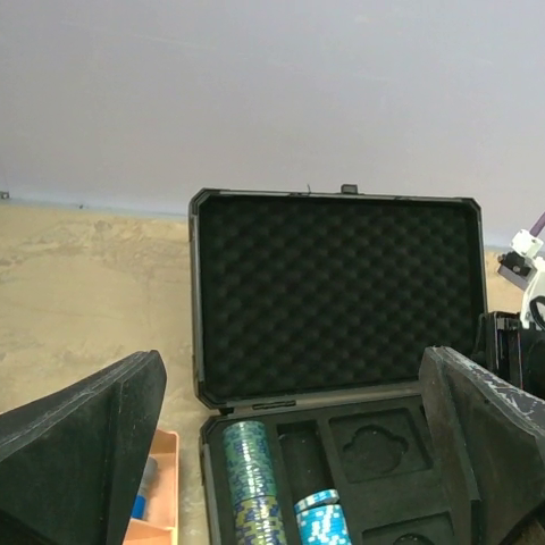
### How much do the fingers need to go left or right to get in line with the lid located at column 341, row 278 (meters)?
0.031 meters right

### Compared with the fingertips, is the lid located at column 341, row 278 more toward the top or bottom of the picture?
top

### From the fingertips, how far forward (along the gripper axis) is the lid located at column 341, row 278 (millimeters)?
273 millimeters

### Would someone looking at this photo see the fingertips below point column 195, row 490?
no

